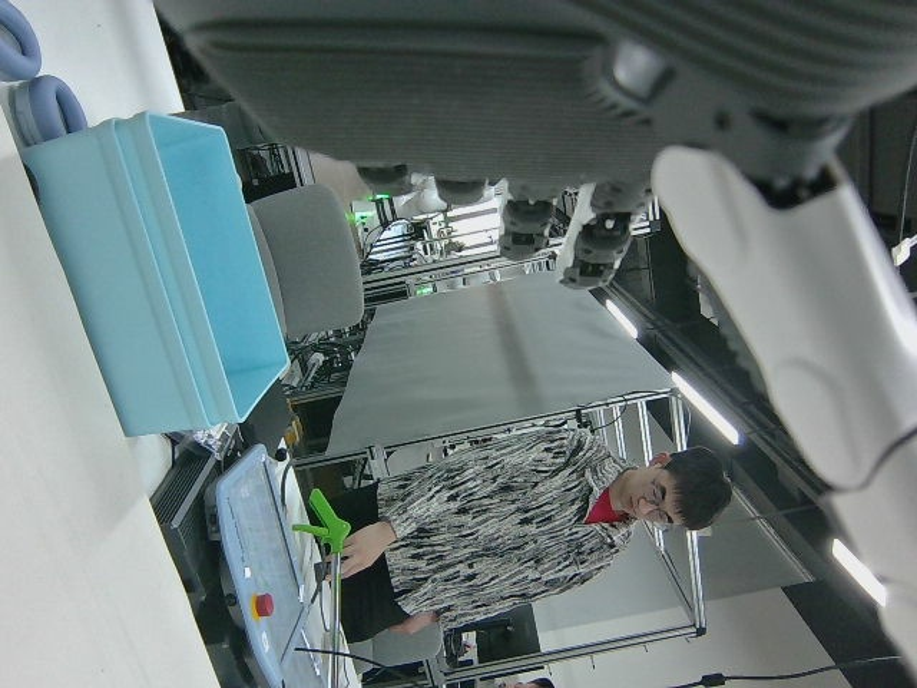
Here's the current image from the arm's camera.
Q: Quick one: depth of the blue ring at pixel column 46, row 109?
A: The image puts the blue ring at pixel column 46, row 109 at a depth of 71.8 cm.
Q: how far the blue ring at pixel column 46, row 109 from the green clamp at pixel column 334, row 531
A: Measured point to point, the blue ring at pixel column 46, row 109 and the green clamp at pixel column 334, row 531 are 97.2 cm apart.
